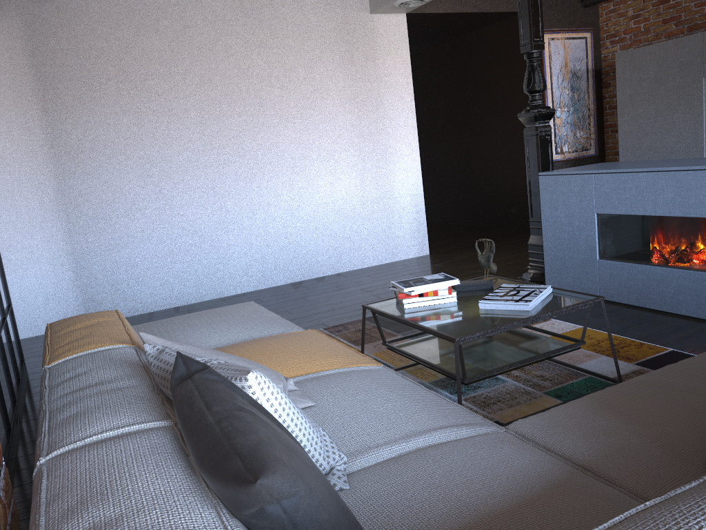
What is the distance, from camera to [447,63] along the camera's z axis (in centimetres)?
804

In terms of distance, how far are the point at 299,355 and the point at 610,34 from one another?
6457 millimetres

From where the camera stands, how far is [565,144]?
703 centimetres

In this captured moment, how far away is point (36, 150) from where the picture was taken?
15.6 ft

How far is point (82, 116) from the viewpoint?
487cm

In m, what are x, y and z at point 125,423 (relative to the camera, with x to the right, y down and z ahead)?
(-0.45, 0.31, 1.21)

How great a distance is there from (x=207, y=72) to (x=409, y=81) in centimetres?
202

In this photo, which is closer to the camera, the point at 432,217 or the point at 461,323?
the point at 461,323

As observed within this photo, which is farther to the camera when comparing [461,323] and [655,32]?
[655,32]

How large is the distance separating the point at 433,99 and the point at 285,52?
3420 millimetres

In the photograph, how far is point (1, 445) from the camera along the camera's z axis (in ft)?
8.34

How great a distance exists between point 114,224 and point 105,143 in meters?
0.66

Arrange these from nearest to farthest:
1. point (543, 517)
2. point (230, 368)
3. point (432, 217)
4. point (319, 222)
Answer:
point (543, 517) → point (230, 368) → point (319, 222) → point (432, 217)

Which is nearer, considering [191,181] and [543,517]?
[543,517]

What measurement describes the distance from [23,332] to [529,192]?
411cm

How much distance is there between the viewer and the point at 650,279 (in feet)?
11.8

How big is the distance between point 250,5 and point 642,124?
393cm

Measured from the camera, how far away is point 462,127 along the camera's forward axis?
798 centimetres

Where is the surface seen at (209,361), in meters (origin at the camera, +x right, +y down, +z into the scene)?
(-0.31, 0.20, 1.34)

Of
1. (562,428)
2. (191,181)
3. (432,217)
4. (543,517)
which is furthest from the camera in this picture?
(432,217)

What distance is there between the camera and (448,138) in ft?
27.3

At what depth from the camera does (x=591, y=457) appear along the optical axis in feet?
4.57

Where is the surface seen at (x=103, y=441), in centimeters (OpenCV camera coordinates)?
(-47, 32, 114)
